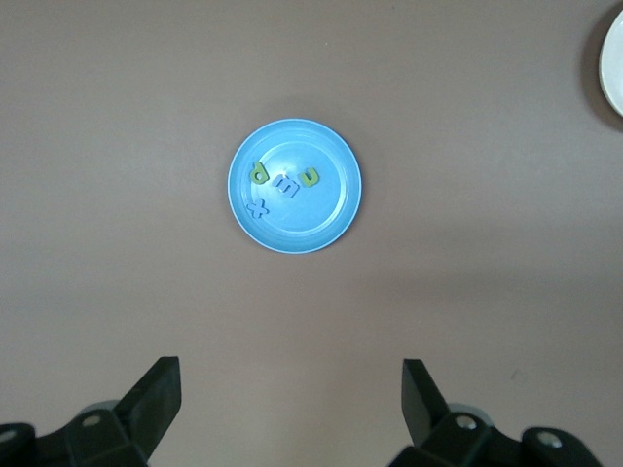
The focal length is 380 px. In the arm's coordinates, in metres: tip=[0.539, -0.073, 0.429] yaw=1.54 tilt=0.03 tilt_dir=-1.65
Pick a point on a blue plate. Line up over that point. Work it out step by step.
Blue plate: at (295, 175)
Spot straight below the gripper: (317, 253)
Offset right in the picture ≈ -0.032 m
Offset up in the picture ≈ 0.121 m
Picture right, in the arm's axes = (cos(yaw), sin(yaw)) = (cos(1.54), sin(1.54)) = (0.031, 1.000)
Picture up, in the arm's axes = (-sin(yaw), cos(yaw)) = (-1.000, 0.031)
Move = offset right × picture right + offset up × picture up = -0.032 × (0.031, 1.000) + 0.121 × (-1.000, 0.031) = (-0.122, -0.028) m
New position = tip + move = (0.539, -0.073) + (-0.122, -0.028) = (0.417, -0.101) m
Length of the move = √((-0.122)² + (-0.028)²) = 0.125 m
Already lined up (within 0.02 m)? 0.125 ≥ 0.02, so no
